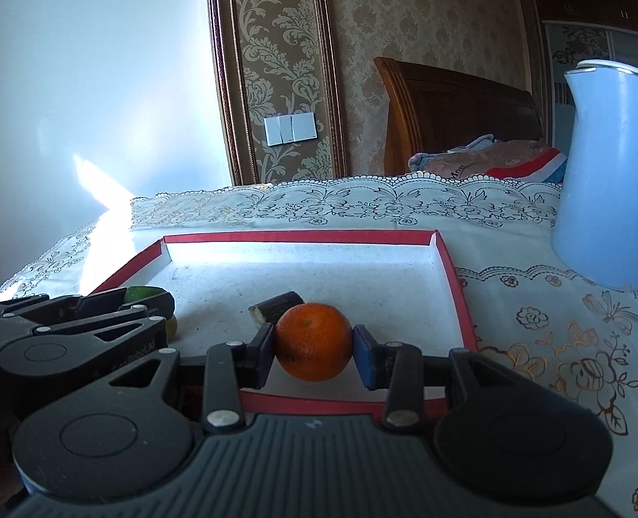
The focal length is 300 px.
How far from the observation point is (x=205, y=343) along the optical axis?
0.729 feet

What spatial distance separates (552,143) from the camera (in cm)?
238.6

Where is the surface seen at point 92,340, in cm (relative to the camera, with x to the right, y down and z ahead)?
(-8.8, 3.2, 9.2)

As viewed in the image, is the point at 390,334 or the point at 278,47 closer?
the point at 390,334

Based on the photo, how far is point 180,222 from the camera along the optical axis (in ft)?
1.624

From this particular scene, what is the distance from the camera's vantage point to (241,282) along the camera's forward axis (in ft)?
0.979

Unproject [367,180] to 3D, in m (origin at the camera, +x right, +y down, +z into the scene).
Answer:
(0.091, -0.146, 0.552)

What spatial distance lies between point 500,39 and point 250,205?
2.225 metres

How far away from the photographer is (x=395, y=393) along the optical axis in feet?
0.221

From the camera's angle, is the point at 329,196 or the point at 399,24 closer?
the point at 329,196

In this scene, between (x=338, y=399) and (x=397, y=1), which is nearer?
(x=338, y=399)

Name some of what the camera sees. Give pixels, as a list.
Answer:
- lace cloth (404, 205)

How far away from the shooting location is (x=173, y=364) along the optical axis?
7.6 cm

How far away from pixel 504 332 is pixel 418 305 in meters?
0.075

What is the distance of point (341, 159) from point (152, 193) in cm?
64.1

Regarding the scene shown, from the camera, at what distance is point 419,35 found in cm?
109.5

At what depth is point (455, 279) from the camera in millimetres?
207

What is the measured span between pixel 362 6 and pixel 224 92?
71.2 centimetres
